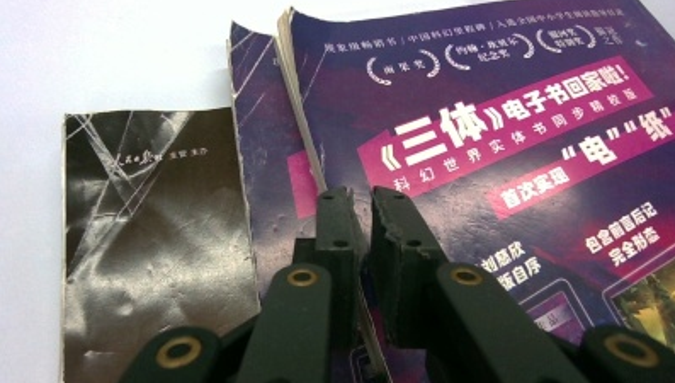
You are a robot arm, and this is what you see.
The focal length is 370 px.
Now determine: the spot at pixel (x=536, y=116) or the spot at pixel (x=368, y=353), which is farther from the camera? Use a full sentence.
Seen from the camera, of the spot at pixel (x=536, y=116) and the spot at pixel (x=368, y=353) the further one is the spot at pixel (x=536, y=116).
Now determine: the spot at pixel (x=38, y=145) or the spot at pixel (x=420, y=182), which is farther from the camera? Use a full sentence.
Seen from the camera, of the spot at pixel (x=38, y=145) and the spot at pixel (x=420, y=182) the further one is the spot at pixel (x=38, y=145).
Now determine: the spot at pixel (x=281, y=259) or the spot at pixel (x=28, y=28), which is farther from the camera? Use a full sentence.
Seen from the camera, of the spot at pixel (x=281, y=259) and the spot at pixel (x=28, y=28) the further one is the spot at pixel (x=28, y=28).
